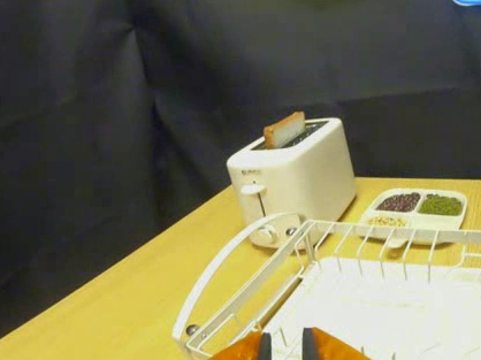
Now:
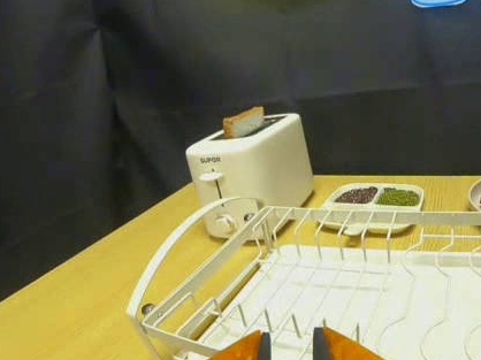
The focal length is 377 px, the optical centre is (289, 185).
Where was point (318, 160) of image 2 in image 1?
[361, 163]
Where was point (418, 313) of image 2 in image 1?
[453, 335]
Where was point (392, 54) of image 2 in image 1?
[435, 55]
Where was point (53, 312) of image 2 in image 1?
[98, 321]
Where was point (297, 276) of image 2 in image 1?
[337, 292]
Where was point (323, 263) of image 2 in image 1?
[364, 279]
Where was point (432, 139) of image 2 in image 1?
[476, 142]
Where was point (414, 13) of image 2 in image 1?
[456, 11]
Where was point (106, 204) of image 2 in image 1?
[149, 205]
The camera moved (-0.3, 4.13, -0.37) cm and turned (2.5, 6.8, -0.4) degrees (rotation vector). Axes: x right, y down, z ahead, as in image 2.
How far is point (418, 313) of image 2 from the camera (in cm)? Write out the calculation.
Match in image 1: (453, 335)
Lens distortion: too large to triangulate
Depth: about 32.4 cm
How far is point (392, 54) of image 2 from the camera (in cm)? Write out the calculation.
Match in image 1: (435, 55)
Lens distortion: too large to triangulate
Depth: about 67.0 cm
